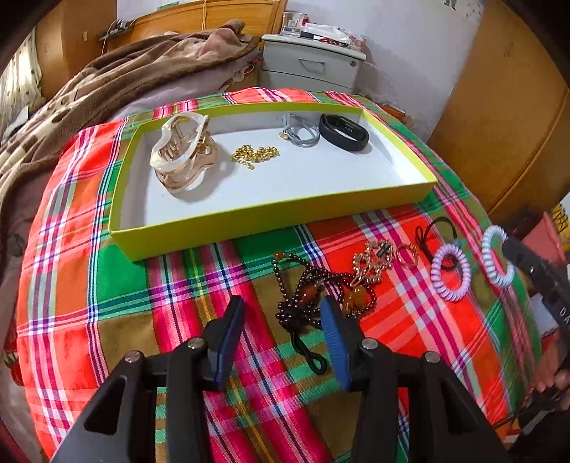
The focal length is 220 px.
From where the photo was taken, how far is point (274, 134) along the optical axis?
0.221 m

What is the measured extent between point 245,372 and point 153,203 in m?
0.141

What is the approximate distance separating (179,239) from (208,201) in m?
0.047

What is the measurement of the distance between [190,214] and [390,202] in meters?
0.166

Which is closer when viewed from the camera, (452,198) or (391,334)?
(391,334)

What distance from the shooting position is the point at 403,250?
163mm

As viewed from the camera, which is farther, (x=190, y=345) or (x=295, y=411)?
(x=295, y=411)

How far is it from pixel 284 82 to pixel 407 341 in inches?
36.89

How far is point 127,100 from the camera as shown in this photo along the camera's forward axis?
1.013 ft

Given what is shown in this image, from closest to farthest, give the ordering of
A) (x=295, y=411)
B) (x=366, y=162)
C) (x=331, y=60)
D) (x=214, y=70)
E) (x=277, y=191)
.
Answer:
1. (x=295, y=411)
2. (x=277, y=191)
3. (x=366, y=162)
4. (x=214, y=70)
5. (x=331, y=60)

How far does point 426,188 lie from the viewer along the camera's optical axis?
174mm

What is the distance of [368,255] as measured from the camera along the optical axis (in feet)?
0.503

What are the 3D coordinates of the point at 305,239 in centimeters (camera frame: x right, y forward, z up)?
(1.7, 15.5, 0.4)

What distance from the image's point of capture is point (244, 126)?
21.9cm

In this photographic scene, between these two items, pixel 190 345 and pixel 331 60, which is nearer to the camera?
pixel 190 345

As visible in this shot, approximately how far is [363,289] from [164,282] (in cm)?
12.7

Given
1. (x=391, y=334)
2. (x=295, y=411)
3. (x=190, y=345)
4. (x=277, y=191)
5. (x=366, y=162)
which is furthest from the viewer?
(x=366, y=162)

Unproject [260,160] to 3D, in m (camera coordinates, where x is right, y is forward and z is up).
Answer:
(-0.020, 0.190, 0.078)

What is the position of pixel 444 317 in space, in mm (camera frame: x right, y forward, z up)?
(131, 134, -58)

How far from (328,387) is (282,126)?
0.257 m

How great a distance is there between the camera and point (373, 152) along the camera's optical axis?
0.763 feet

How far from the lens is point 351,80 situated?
2.105 ft

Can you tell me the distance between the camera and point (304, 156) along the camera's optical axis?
0.669ft
